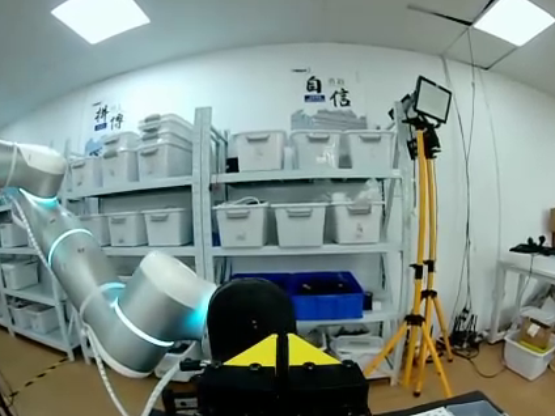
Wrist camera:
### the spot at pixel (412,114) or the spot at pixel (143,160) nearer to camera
The spot at pixel (412,114)

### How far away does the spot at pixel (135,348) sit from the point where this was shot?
0.27 m

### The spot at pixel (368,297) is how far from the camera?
1.55 m

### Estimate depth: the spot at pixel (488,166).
1.97 m

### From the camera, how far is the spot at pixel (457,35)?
1.65 m

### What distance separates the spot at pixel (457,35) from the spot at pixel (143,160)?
2.65 m

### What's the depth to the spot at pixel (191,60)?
2.17 m

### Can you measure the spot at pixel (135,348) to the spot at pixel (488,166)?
2.76 m

